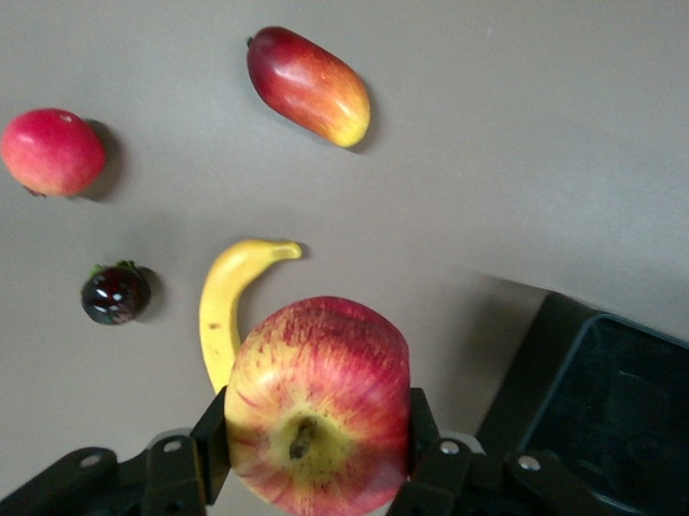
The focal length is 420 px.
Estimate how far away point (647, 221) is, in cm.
37.0
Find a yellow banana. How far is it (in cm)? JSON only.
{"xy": [228, 306], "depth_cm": 39.7}
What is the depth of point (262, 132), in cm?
39.7
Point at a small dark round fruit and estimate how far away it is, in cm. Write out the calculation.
Position in the image: (114, 294)
Edge pixels: (106, 266), (124, 322)
Apparent size = √((124 - 106)² + (322 - 266)²) = 59 px
Actual size ≈ 5.8 cm
Distance = focal length × actual size / apparent size = 420 × 5.8 / 59 = 41.3 cm
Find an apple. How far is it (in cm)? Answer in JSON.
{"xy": [318, 403], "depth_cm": 12.7}
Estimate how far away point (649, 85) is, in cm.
35.0
